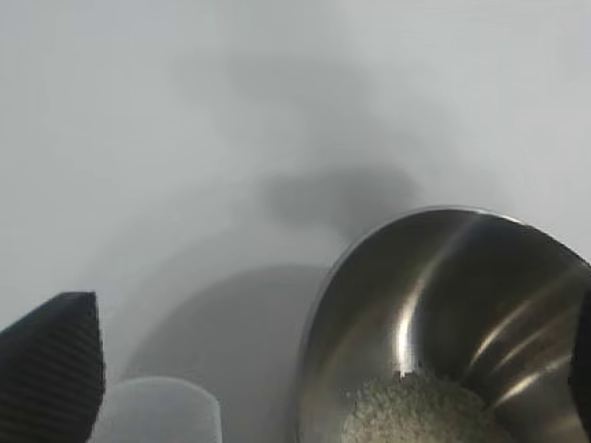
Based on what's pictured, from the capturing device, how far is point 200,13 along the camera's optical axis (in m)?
0.52

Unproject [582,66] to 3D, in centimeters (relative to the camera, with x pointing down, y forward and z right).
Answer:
(-15.4, 68.2, 28.5)

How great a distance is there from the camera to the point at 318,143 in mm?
498

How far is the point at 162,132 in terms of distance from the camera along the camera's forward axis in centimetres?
45.4

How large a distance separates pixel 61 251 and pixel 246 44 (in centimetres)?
21.7

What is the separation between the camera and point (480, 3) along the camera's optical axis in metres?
0.68

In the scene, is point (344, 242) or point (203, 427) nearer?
point (203, 427)

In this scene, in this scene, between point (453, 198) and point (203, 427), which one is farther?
point (453, 198)

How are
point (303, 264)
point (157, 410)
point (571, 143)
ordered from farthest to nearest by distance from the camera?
point (571, 143)
point (303, 264)
point (157, 410)

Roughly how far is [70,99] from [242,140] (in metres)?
0.11

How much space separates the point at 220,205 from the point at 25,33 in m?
0.16

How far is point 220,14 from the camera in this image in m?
0.53

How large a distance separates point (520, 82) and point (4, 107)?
1.405ft

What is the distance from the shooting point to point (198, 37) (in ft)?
1.67

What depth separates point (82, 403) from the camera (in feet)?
0.39

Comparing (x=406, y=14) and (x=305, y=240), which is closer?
(x=305, y=240)

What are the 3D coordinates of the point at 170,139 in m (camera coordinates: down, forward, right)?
(-0.052, 0.453, -0.079)

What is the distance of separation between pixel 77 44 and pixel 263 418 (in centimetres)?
26.3

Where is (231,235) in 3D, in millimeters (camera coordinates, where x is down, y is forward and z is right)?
(8, 432, -39)

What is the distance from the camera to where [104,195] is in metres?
0.41

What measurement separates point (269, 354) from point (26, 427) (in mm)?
301

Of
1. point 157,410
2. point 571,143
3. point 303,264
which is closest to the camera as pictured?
point 157,410

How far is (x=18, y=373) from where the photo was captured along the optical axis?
0.10 metres
